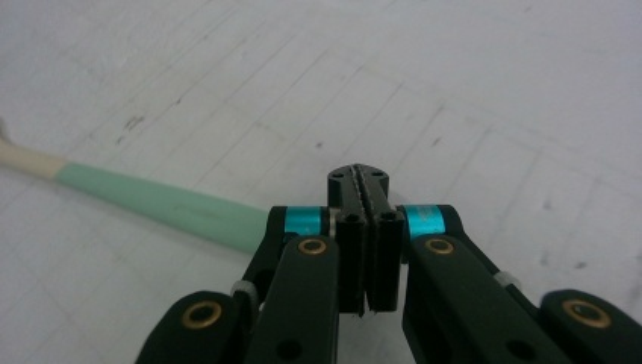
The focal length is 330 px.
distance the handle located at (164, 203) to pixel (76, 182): 4.0 cm.
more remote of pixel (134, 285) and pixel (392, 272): Pixel (134, 285).
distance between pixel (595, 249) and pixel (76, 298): 16.9 cm.
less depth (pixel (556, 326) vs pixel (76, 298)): Pixel (556, 326).
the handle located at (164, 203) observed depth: 12.2 cm.
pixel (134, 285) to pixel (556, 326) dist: 11.6 cm.
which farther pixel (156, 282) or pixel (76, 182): Pixel (76, 182).
